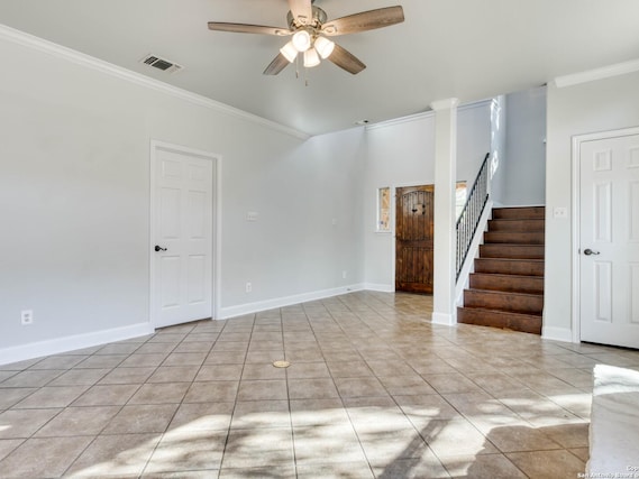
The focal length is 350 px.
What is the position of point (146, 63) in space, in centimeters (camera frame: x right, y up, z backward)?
(-163, 166, -330)

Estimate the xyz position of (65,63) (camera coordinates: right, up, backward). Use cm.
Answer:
(-225, 156, -310)

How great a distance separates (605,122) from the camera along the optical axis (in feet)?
11.3

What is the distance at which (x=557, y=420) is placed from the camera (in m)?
2.02

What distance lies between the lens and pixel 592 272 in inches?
138

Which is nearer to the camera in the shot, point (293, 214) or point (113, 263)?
point (113, 263)

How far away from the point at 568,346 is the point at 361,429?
8.78 feet

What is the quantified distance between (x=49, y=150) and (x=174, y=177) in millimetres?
1207

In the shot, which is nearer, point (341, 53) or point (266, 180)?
point (341, 53)

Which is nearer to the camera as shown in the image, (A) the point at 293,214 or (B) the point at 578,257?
(B) the point at 578,257

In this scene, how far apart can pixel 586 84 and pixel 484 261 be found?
228cm

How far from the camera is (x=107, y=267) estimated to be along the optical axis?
3360 millimetres

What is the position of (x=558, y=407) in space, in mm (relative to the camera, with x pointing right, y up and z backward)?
(1451, -1023, -2167)

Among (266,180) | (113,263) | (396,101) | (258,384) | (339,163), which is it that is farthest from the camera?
(339,163)

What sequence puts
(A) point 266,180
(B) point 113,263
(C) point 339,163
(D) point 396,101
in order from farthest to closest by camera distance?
(C) point 339,163 → (A) point 266,180 → (D) point 396,101 → (B) point 113,263

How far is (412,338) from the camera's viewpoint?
3.70m

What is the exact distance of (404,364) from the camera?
294 centimetres

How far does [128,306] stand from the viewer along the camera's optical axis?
3551 millimetres

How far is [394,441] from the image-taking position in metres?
1.81

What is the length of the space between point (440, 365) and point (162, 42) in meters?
3.55

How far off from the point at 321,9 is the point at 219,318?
3.50 m

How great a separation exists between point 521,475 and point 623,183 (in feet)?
10.2

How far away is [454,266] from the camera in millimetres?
4322
